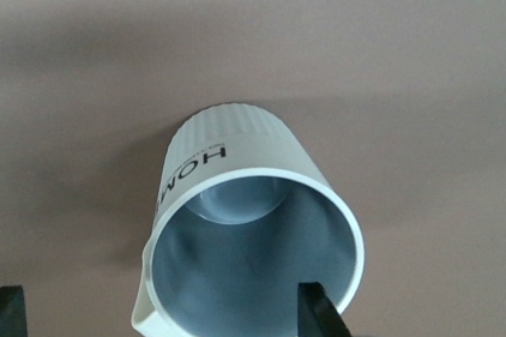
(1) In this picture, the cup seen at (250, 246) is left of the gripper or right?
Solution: right
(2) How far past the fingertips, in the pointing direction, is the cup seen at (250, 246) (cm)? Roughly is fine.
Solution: approx. 8 cm
